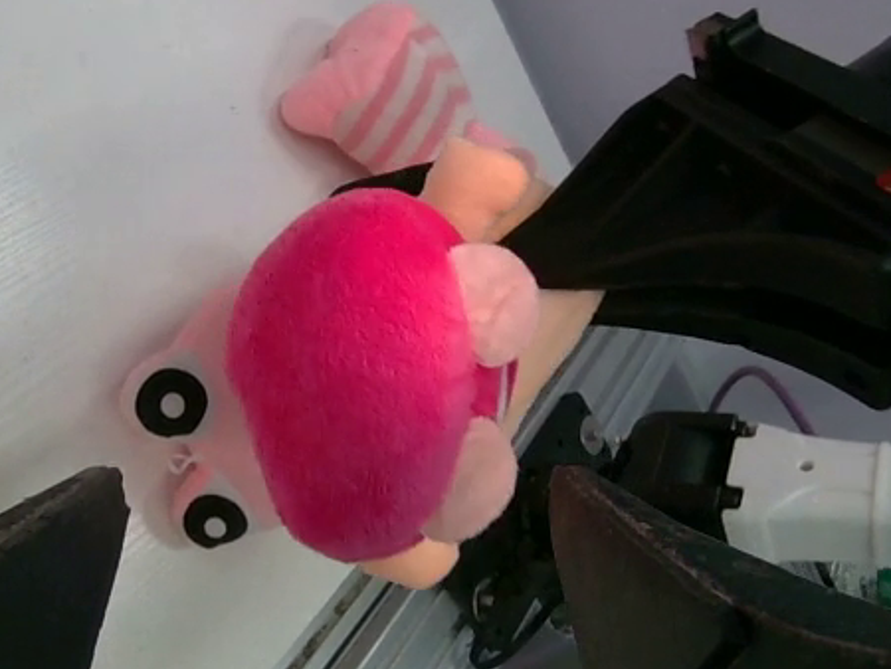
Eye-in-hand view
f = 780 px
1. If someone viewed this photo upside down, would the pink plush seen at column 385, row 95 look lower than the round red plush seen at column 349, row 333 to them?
Yes
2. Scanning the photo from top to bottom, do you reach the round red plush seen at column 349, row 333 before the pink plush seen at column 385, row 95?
No
